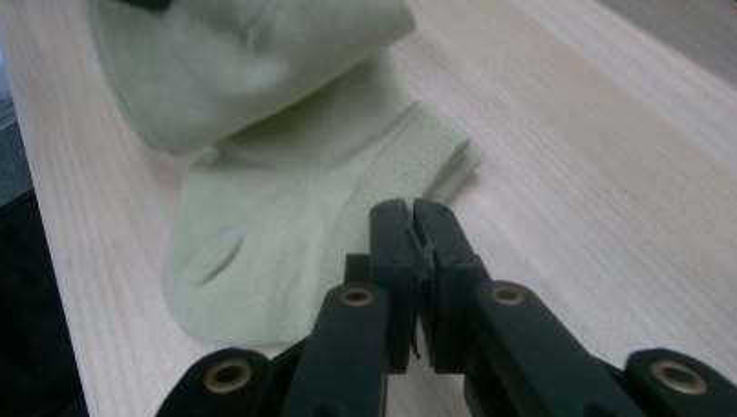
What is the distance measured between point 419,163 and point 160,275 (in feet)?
0.301

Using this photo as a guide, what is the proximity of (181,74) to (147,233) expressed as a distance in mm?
56

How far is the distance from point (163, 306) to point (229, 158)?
5.2cm

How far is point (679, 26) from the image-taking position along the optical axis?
0.446 ft

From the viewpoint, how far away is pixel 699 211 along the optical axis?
111 mm

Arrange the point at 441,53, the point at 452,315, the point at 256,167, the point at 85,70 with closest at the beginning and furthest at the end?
the point at 452,315, the point at 256,167, the point at 441,53, the point at 85,70

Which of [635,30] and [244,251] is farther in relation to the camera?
[635,30]

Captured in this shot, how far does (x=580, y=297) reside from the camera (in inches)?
4.25

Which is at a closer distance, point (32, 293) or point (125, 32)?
point (125, 32)

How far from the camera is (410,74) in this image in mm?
146

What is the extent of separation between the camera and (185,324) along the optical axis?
11.5cm

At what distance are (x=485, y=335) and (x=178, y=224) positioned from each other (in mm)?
106

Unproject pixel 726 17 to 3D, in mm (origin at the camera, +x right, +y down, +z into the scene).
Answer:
(122, -65, 134)

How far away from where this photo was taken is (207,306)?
106 mm

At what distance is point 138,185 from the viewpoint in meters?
0.147

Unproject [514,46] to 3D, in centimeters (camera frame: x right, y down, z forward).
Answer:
(5.3, -5.9, 14.4)

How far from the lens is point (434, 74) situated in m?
0.145

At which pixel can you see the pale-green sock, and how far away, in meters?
[286,213], 0.117 meters
